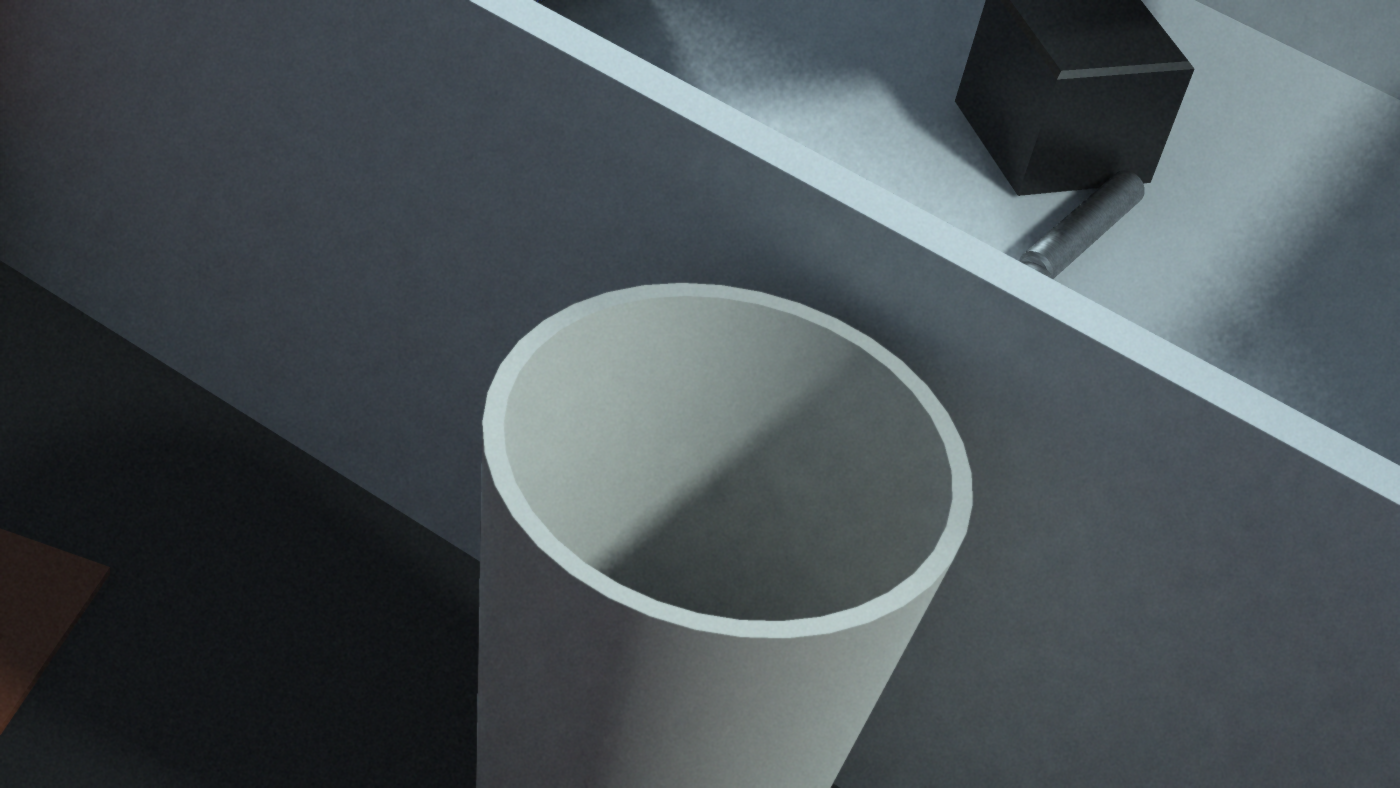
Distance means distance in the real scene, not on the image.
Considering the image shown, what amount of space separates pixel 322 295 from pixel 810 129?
16.9 centimetres

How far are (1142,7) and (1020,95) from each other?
39mm

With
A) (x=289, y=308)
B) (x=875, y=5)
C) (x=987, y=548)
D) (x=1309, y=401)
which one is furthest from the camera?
(x=875, y=5)

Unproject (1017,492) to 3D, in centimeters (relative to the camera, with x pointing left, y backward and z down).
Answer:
(-5.0, -38.1, 1.5)

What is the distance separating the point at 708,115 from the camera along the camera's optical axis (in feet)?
1.25

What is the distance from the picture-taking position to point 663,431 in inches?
15.27

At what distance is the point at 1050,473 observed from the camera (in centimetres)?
37.5

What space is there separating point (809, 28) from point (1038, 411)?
26.2cm

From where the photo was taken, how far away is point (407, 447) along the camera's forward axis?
461 millimetres

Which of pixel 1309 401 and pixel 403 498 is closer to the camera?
pixel 403 498

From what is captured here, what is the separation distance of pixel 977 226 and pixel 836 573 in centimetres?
19.4

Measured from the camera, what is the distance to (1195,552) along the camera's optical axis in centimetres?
36.7

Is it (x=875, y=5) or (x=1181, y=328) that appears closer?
(x=1181, y=328)

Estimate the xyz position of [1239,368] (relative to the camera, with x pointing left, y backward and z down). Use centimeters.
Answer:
(-12.1, -54.5, -0.6)

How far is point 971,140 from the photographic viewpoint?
1.937ft

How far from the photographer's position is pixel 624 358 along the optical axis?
37.5cm

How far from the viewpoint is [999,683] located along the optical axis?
0.41 m

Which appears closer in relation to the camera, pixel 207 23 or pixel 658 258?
pixel 658 258

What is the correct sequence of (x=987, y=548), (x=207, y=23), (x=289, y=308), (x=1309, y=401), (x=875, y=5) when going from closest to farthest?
(x=987, y=548)
(x=207, y=23)
(x=289, y=308)
(x=1309, y=401)
(x=875, y=5)

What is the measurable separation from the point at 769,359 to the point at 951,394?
29 millimetres

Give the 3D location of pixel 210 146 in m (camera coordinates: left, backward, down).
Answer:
(0.090, -0.447, -0.045)

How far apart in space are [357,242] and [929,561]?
0.475 ft

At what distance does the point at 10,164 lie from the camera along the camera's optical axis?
484mm
